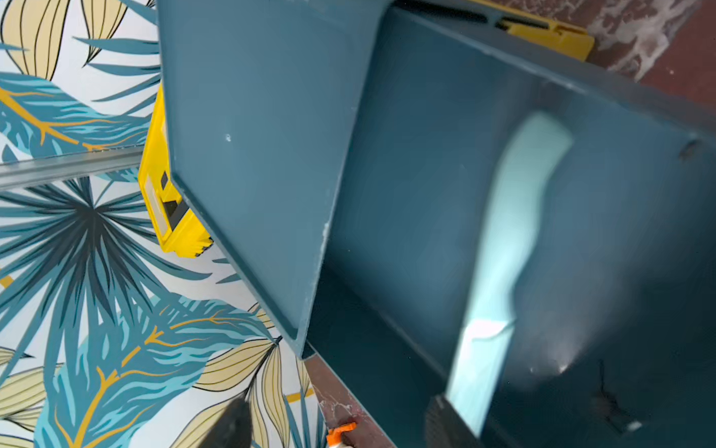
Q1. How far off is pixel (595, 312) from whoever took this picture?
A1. 0.155 m

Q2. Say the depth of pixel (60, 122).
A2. 0.520 m

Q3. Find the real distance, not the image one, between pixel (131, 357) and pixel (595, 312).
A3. 0.721 m

